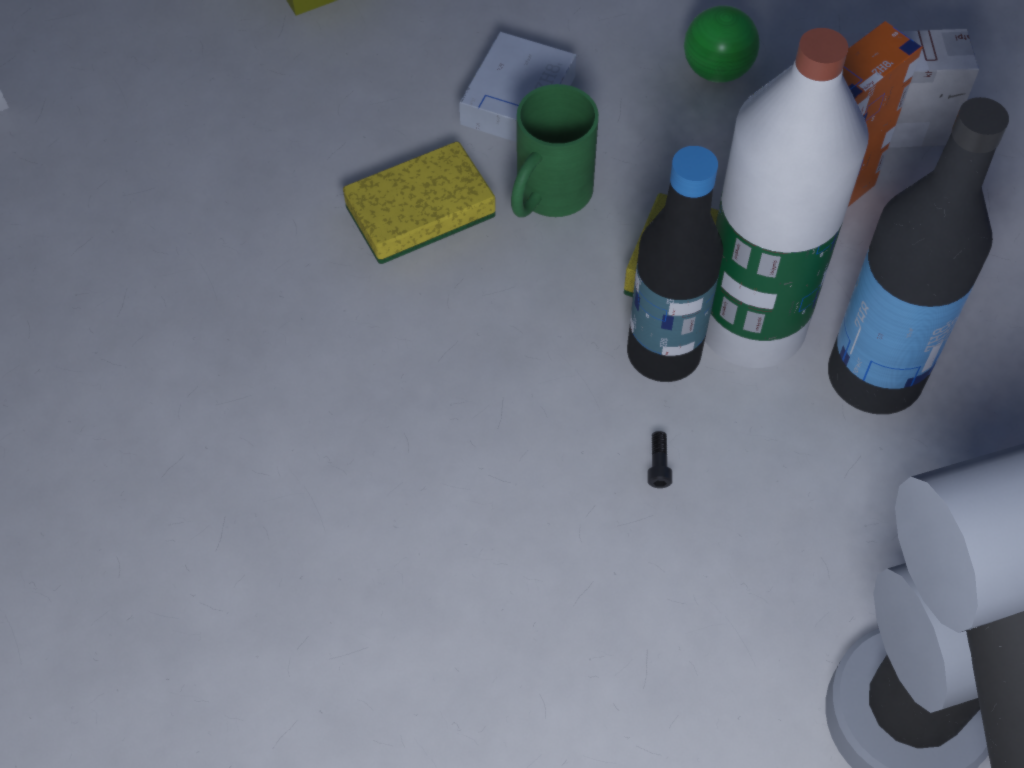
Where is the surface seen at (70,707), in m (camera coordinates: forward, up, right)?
(0.972, -0.225, -0.307)

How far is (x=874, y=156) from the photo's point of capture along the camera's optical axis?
3.776ft

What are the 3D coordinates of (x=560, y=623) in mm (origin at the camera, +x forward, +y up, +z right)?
(1001, -172, 35)

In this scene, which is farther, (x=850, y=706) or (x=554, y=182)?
(x=554, y=182)

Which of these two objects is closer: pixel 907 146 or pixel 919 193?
pixel 919 193

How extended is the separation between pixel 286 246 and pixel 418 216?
0.116m

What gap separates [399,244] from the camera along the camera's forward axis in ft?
3.780

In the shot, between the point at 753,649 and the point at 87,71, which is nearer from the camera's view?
the point at 753,649

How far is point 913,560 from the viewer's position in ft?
2.498

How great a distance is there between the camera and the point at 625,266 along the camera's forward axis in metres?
1.161

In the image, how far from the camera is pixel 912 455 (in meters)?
1.069

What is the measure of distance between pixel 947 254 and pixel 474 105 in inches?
18.19

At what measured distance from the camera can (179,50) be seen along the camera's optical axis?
1.289 meters

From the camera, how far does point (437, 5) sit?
131.6 centimetres

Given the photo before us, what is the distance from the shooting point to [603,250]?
1.170 m

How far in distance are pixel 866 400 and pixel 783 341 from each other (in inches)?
3.06

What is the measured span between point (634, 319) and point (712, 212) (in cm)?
14.1

